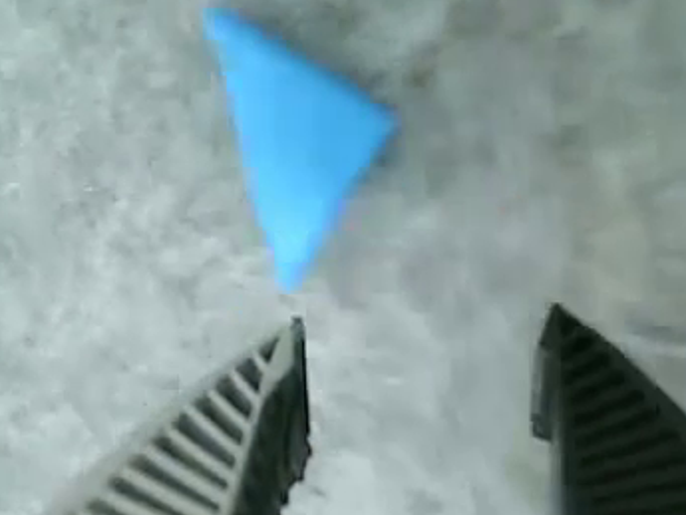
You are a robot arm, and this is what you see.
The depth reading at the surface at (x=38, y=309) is 16.7 cm.
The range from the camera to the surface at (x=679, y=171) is 14.0 cm.
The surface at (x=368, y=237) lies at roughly 15.3 cm from the camera.
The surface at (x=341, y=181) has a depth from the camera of 15.0 cm.
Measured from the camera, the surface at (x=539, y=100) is 13.8 cm away.
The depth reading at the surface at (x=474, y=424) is 16.3 cm.
